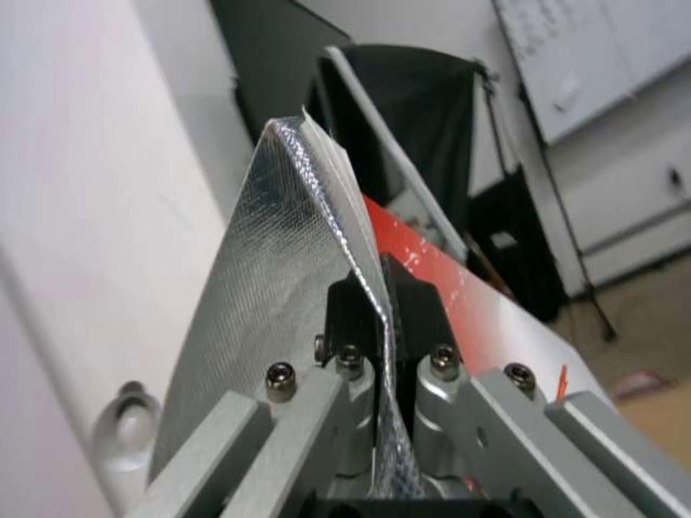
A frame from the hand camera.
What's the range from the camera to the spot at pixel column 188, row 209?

849 mm

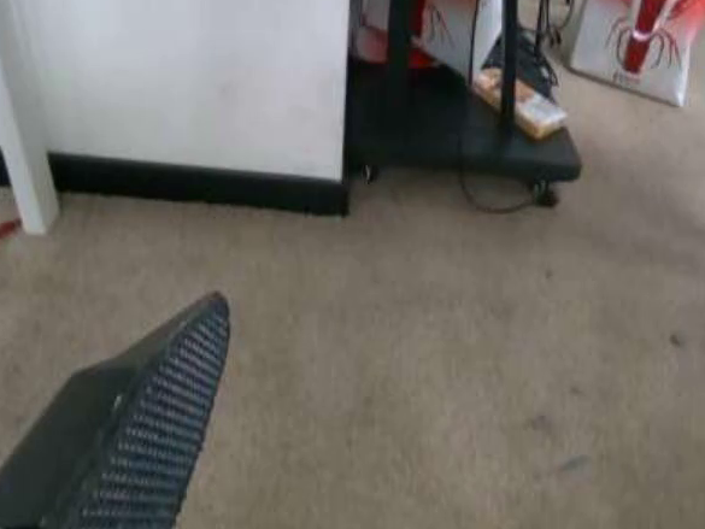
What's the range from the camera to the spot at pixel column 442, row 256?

917 mm

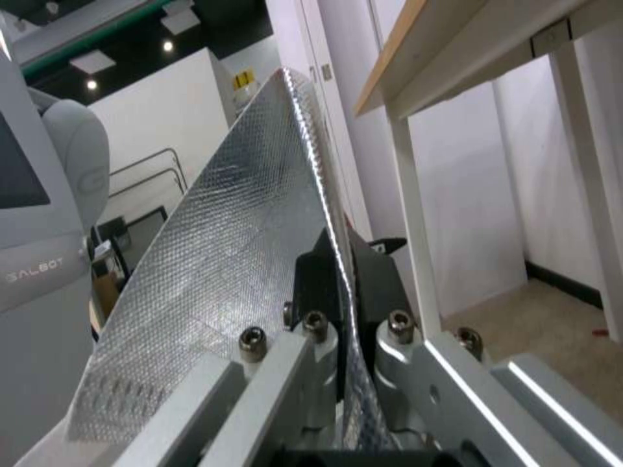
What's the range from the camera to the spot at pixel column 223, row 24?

4579 mm

